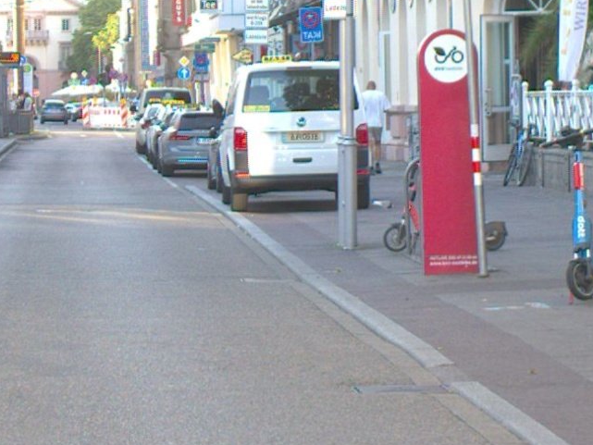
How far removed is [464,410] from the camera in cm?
1618

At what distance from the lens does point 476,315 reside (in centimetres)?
2300

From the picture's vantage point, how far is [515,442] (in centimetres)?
1466

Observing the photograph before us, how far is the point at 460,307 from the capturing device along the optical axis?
2388 cm

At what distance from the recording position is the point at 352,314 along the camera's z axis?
2373 cm

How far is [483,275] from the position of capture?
88.0ft

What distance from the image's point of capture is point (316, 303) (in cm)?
2505
